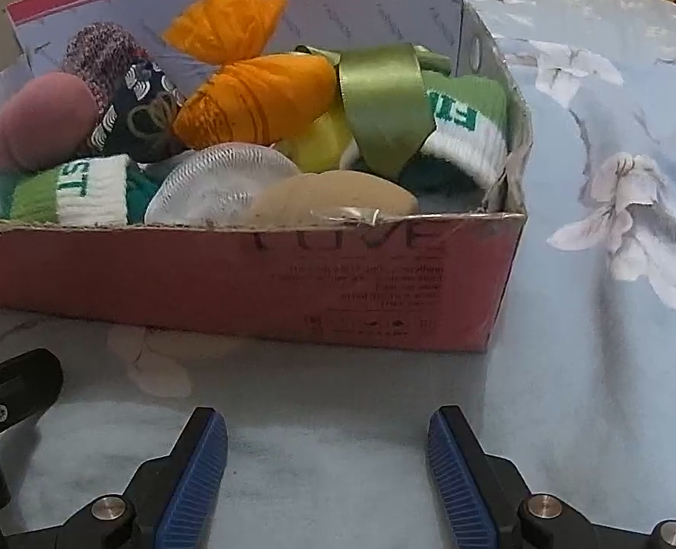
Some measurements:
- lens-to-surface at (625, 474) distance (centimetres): 9.4
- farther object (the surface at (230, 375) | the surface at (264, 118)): surface at (264, 118)
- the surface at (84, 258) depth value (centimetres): 12.0
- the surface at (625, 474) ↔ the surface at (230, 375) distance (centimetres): 11.3
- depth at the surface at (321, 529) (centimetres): 9.8
